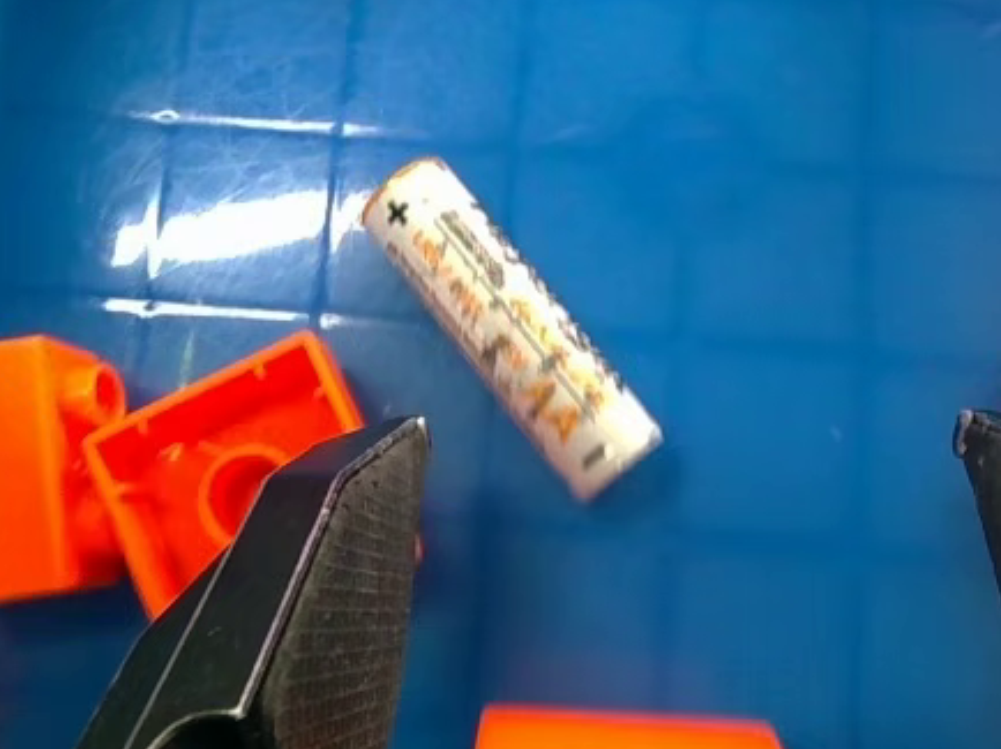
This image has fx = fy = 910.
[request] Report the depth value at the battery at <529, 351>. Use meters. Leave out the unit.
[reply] 0.110
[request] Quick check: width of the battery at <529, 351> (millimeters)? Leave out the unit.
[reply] 13
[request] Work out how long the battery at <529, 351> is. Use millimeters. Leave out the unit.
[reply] 46
